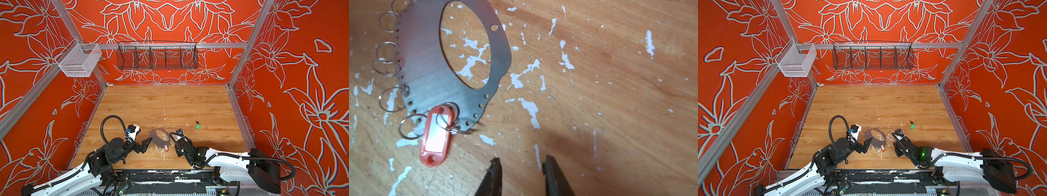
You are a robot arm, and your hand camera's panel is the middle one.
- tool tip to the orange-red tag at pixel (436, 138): 94 mm
